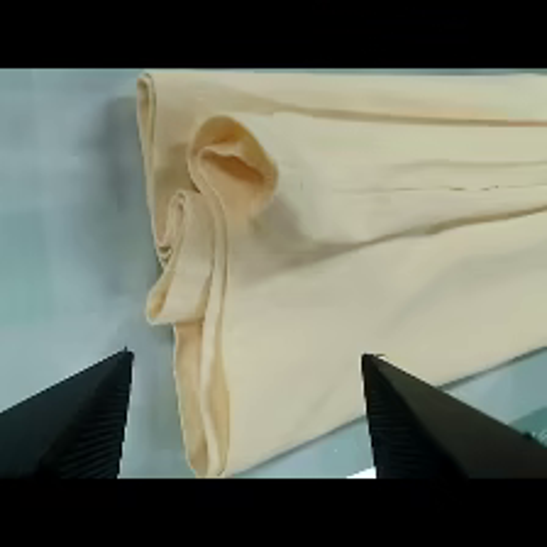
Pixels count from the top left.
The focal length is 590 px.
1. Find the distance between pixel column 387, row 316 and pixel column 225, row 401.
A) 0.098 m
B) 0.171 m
A
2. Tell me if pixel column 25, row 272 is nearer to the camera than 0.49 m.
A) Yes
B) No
A
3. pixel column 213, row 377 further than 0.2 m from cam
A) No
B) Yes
B
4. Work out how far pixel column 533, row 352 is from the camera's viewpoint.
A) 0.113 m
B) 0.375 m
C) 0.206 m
B
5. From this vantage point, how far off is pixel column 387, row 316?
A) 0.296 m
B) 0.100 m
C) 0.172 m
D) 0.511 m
A
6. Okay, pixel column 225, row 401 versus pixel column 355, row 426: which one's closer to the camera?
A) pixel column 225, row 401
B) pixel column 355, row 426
A
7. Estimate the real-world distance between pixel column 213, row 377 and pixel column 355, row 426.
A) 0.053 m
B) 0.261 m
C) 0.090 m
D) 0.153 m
C
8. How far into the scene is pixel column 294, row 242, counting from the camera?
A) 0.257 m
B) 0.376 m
A
